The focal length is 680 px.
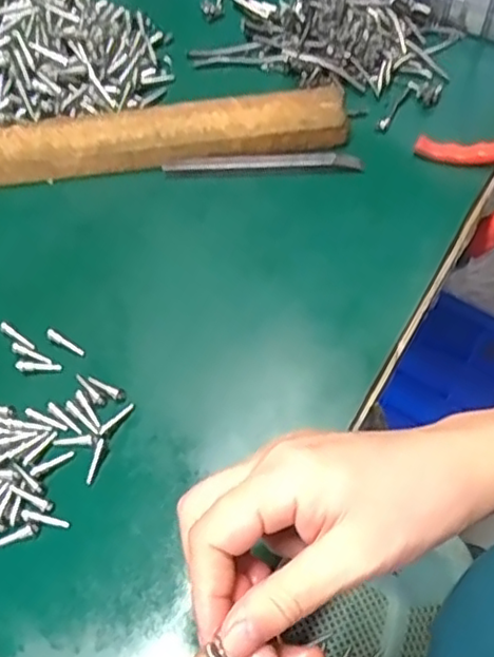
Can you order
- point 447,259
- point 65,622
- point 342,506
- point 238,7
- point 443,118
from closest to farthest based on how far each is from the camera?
point 342,506
point 65,622
point 447,259
point 443,118
point 238,7

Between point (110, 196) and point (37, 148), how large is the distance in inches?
2.06

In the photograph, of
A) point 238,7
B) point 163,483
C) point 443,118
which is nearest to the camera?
point 163,483

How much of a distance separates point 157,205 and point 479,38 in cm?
24.4

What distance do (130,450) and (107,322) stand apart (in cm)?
7.8

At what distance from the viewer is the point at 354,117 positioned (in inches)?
18.58

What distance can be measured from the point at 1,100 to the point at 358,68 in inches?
8.78

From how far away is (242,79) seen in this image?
0.490 metres

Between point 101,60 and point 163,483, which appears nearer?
point 163,483

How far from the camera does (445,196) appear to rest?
17.34 inches

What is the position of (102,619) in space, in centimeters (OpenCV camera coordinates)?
(-7.1, 14.3, 31.6)

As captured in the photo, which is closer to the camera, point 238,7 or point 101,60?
point 101,60

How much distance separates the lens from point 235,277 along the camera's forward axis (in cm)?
40.9

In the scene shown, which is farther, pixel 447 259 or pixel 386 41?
pixel 386 41

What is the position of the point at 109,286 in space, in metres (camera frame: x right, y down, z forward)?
(-0.079, -0.021, 0.410)

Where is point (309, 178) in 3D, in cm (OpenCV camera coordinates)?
(3.9, -8.6, 44.5)

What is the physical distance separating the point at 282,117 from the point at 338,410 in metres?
0.189

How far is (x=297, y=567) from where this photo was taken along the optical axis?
235mm

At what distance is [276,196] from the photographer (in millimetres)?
438

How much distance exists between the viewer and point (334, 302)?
404mm

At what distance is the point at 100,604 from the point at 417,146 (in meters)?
0.328

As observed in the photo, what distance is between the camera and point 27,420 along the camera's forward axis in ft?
1.208

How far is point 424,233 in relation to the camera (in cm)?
42.6
